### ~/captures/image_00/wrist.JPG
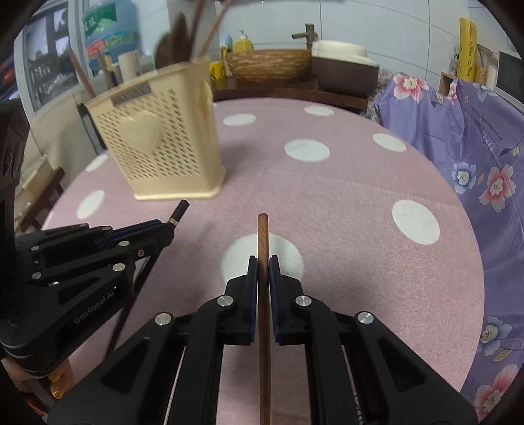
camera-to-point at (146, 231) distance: 5 inches
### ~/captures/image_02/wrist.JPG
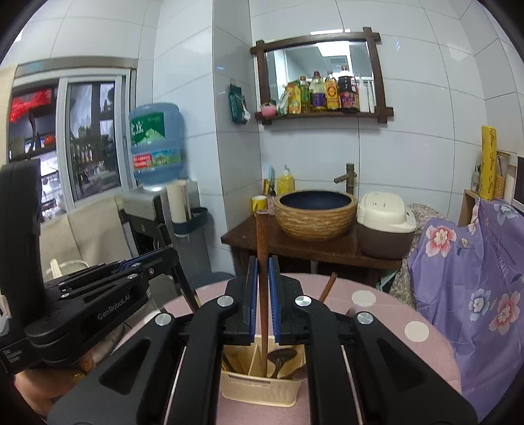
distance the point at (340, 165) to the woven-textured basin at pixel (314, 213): 18 inches
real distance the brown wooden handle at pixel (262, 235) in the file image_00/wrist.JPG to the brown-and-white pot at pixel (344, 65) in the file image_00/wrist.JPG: 24 inches
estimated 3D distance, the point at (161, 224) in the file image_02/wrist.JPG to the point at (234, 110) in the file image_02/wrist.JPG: 25 inches
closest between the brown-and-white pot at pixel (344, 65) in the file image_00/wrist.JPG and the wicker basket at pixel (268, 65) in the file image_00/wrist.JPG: The brown-and-white pot
